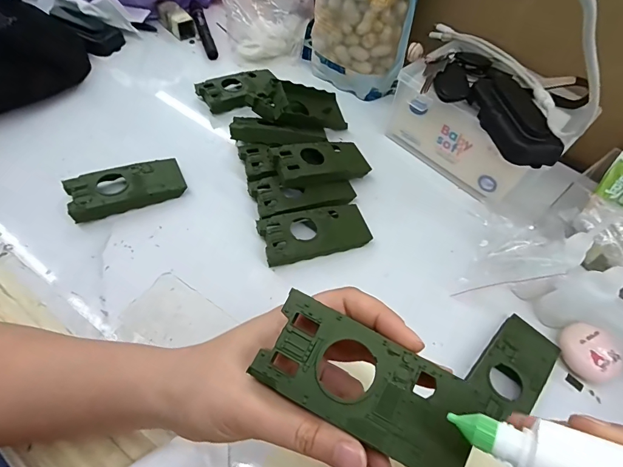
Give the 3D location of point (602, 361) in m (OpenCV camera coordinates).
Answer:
(0.235, 0.104, 0.302)

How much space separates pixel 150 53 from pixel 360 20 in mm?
297

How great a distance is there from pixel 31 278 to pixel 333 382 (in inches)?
10.90

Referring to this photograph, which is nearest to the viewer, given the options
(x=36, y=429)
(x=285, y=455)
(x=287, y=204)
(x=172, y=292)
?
(x=36, y=429)

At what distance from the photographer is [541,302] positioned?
13.36 inches

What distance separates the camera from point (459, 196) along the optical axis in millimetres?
413

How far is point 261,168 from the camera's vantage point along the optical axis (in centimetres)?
39.4

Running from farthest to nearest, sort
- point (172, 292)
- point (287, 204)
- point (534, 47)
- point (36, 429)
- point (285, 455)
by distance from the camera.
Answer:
point (534, 47) → point (287, 204) → point (172, 292) → point (285, 455) → point (36, 429)

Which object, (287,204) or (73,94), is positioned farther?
(73,94)

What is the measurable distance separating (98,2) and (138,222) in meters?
0.347

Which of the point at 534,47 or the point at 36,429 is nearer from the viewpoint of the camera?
the point at 36,429

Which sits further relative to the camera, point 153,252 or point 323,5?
point 323,5

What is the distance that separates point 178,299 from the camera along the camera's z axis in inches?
12.67

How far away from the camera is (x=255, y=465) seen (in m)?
0.259

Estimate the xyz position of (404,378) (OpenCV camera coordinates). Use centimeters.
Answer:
(4.3, 6.7, 17.3)

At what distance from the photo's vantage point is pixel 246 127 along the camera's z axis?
39.7cm

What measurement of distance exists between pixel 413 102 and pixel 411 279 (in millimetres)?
193

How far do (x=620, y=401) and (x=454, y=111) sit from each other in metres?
0.308

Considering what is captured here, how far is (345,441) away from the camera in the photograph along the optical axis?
166 mm

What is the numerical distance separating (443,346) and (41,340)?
0.972 feet

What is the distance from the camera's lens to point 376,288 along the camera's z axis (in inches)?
13.62

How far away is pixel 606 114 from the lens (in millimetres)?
423

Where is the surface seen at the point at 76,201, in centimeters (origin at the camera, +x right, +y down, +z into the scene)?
(-21.8, -3.0, 34.6)
